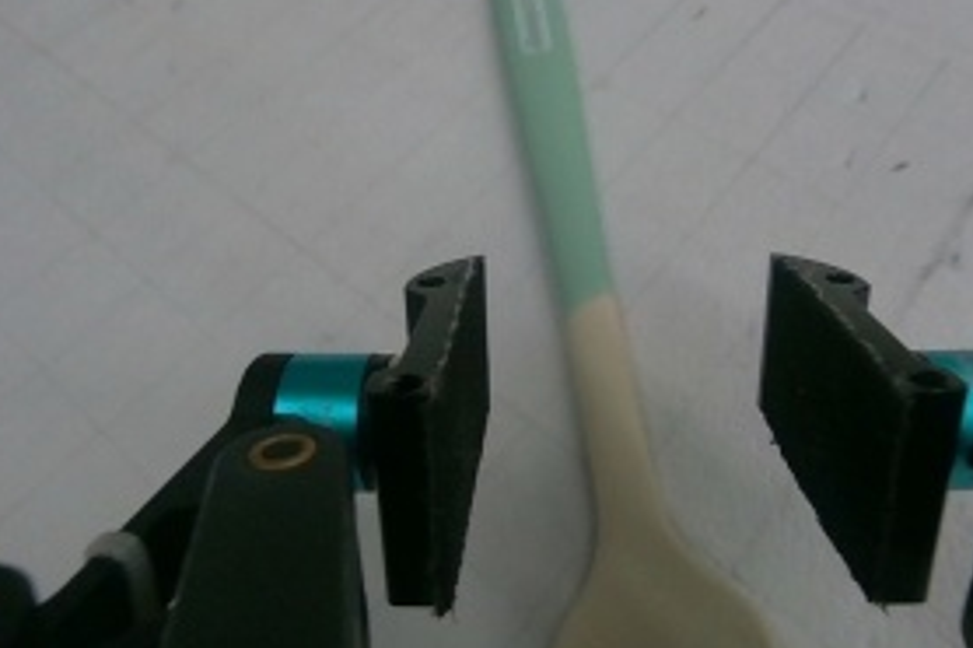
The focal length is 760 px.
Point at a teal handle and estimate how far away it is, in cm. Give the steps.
Location: (537, 50)
Edges: (520, 129), (582, 117)
Size in the image = sqrt((582 - 520)^2 + (129 - 117)^2) = 63 px
Physical size ≈ 1.3 cm
Distance = focal length * physical size / size in the image = 760 * 1.3 / 63 = 15.7 cm
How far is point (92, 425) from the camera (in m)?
0.132
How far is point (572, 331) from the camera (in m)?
0.136
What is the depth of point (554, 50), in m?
0.173
